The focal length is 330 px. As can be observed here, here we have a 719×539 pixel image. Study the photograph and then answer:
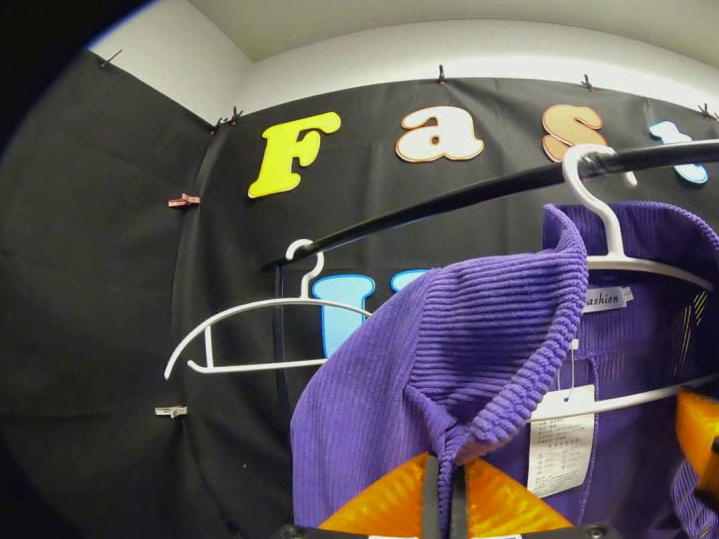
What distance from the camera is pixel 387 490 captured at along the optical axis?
92 mm

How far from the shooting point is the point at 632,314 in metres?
0.15

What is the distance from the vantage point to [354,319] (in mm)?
732

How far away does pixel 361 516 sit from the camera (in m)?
0.08

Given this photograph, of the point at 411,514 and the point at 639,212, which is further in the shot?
the point at 639,212

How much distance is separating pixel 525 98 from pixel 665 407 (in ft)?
3.37

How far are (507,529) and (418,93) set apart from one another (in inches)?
43.77

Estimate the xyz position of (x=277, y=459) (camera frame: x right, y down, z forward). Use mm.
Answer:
(-268, 573, 726)

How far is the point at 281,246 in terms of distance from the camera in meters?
0.84

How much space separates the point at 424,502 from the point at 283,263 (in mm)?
445

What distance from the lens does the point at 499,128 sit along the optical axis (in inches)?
30.08

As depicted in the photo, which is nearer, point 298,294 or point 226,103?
point 298,294

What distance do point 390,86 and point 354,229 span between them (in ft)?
2.86

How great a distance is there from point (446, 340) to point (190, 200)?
3.479ft

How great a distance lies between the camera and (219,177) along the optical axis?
3.215 feet

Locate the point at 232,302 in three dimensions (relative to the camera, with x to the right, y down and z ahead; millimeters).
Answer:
(-362, 93, 849)

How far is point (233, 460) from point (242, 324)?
1.552ft

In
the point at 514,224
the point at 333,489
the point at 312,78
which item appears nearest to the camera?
the point at 333,489

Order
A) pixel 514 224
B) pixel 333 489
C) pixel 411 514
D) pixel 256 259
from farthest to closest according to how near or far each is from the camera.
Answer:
1. pixel 256 259
2. pixel 514 224
3. pixel 333 489
4. pixel 411 514

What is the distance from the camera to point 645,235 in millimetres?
135

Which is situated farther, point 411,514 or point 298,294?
point 298,294

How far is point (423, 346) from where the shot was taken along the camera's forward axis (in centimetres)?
13.4

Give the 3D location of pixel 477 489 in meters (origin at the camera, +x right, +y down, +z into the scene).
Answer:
(0.038, 0.093, 0.086)
